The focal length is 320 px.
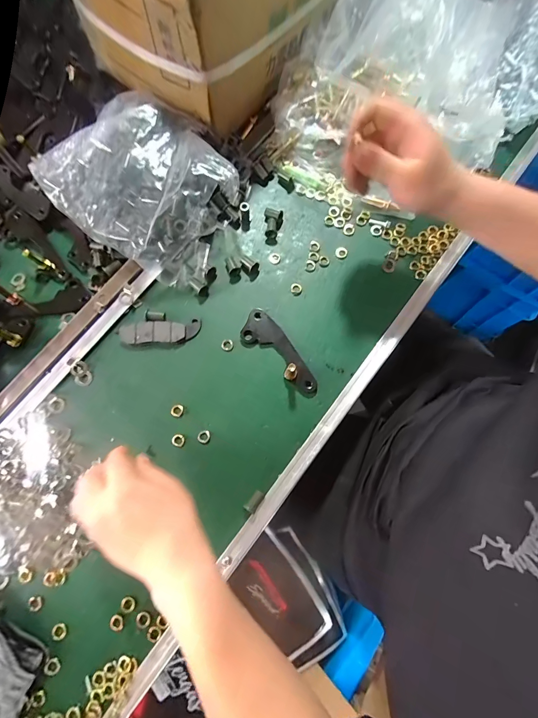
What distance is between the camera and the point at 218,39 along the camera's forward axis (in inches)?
16.73

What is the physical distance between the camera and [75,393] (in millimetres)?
346

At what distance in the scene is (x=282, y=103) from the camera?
40.0cm

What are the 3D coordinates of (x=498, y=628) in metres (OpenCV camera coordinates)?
(0.099, 0.116, 0.134)

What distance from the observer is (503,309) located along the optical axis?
0.895m

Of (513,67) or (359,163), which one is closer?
(359,163)

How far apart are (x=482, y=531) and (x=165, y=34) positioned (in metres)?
0.480

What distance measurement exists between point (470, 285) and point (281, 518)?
31.90 inches

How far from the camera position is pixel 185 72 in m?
0.344

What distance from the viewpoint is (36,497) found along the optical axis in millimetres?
299

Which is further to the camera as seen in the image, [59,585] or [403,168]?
[59,585]

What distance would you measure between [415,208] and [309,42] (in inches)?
11.85

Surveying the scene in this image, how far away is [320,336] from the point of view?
0.361 meters

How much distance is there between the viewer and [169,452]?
0.330m

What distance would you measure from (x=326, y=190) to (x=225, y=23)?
23.6cm

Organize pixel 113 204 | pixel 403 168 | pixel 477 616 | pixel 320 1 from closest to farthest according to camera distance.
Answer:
pixel 477 616 → pixel 403 168 → pixel 113 204 → pixel 320 1

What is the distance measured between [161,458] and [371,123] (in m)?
0.357

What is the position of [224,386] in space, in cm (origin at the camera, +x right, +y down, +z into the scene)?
(-4.8, 3.1, 34.5)

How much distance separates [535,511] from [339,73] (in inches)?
17.59

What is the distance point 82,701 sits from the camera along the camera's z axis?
27.5 cm

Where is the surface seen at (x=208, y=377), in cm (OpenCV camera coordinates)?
(-6.6, 2.1, 34.9)

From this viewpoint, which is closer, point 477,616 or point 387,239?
point 477,616

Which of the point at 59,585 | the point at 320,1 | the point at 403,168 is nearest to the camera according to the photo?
the point at 403,168
